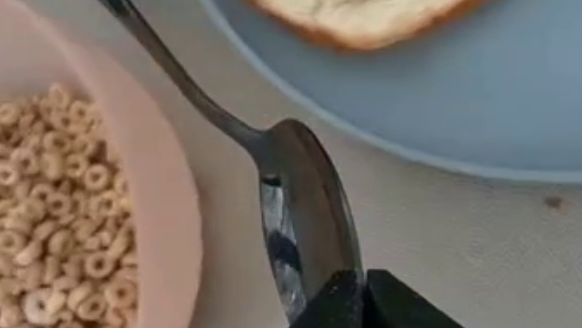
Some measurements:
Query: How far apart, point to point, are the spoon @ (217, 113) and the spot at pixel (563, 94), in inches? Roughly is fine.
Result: 4
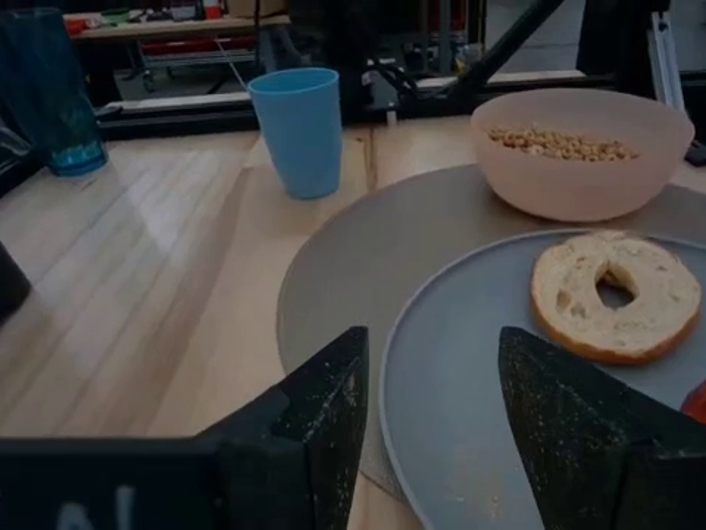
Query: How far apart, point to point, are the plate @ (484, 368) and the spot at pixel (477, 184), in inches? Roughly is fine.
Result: 9
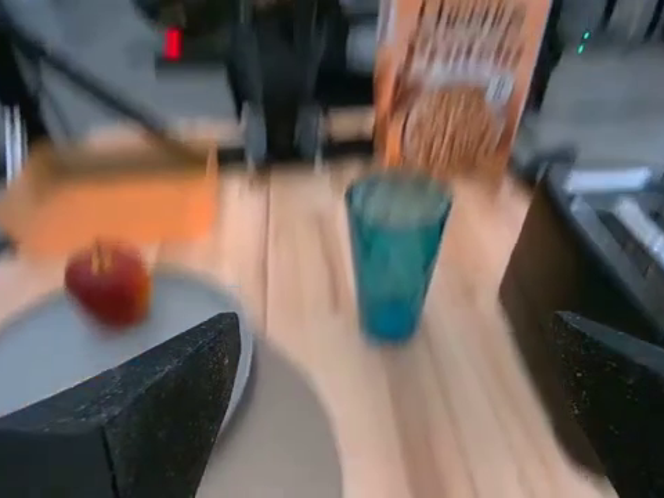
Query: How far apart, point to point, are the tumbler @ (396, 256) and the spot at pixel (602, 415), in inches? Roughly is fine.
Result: 12
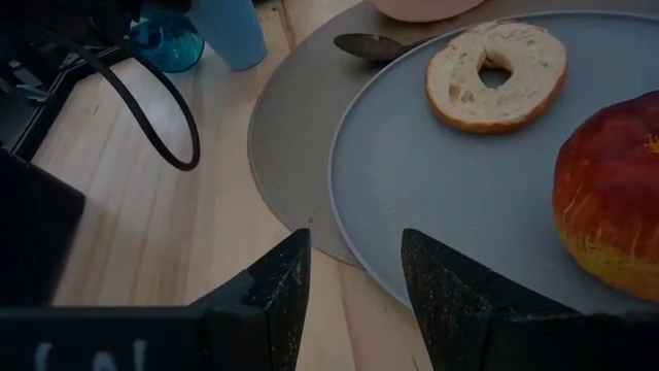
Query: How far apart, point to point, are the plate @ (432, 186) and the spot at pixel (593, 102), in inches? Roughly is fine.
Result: 5
